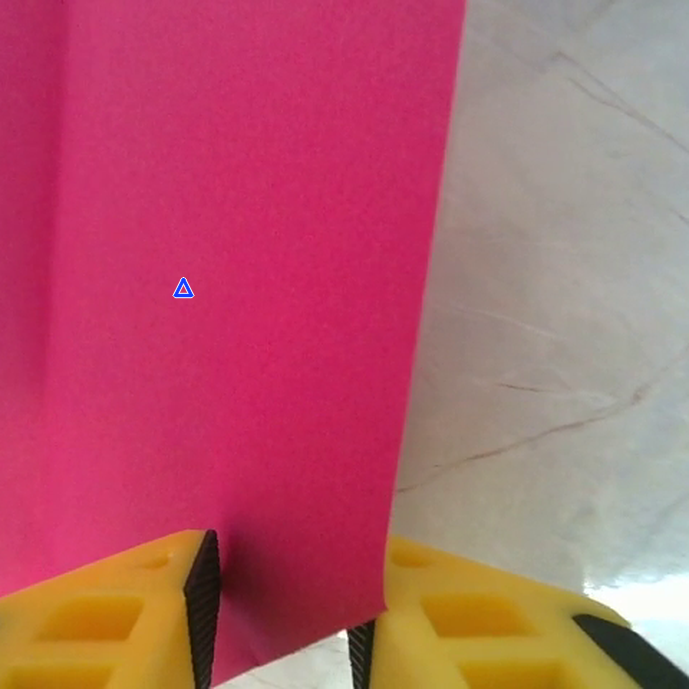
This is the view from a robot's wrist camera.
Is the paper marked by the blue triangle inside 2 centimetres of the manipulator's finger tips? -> No.
